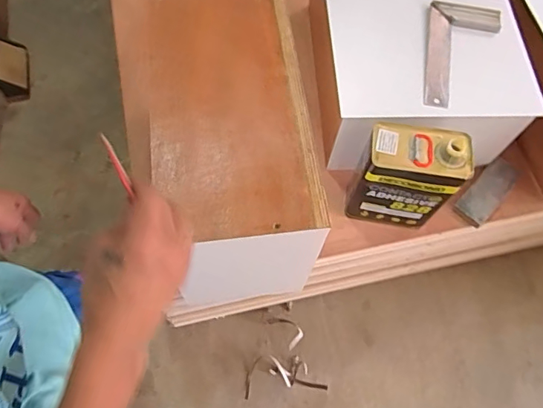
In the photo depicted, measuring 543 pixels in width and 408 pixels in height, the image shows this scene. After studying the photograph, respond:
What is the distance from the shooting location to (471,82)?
0.867 metres

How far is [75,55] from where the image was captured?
1.624 meters

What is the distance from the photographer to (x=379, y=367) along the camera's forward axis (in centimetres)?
128.7

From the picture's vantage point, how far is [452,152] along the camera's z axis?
2.480ft

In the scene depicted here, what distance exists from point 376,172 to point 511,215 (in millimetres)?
403

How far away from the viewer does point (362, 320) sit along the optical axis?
1.340 metres

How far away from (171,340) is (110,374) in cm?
97.4

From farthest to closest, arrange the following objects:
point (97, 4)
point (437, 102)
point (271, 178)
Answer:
point (97, 4)
point (437, 102)
point (271, 178)

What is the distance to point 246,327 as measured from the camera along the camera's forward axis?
129.9 cm

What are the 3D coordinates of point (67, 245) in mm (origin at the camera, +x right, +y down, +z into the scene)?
(-591, 119, 1367)

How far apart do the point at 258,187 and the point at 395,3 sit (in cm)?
58.6

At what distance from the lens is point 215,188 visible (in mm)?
617

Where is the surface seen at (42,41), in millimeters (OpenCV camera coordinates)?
(-803, -572, 1617)

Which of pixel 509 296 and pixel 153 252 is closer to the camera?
pixel 153 252

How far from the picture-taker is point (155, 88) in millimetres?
700

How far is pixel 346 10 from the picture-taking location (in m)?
0.968

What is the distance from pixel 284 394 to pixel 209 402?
0.192 m

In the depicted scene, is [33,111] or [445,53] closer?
[445,53]

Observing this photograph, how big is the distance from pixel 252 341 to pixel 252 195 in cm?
77.0

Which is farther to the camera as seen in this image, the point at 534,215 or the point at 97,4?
the point at 97,4

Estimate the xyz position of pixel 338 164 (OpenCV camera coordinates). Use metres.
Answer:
(0.144, -0.086, 1.010)

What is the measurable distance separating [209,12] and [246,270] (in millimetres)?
446

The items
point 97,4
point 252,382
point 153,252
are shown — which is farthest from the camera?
point 97,4
